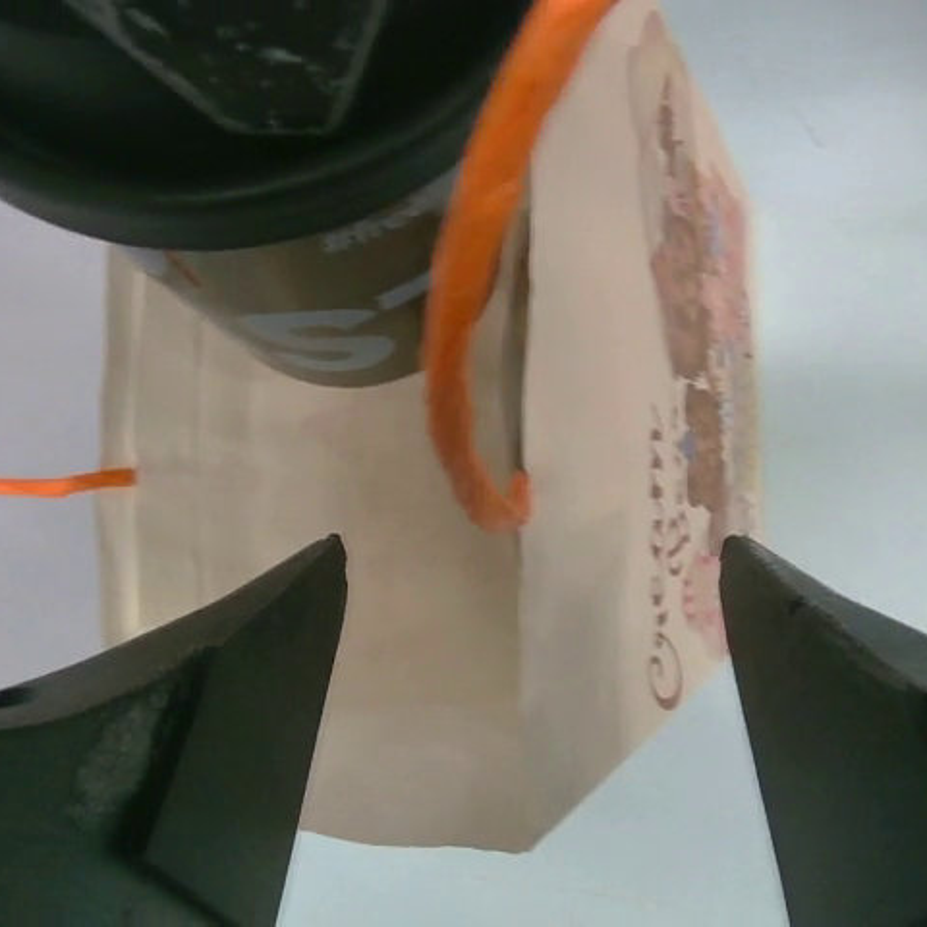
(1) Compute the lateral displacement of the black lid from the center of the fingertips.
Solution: left: 1.6 in
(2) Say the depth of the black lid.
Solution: 3.0 in
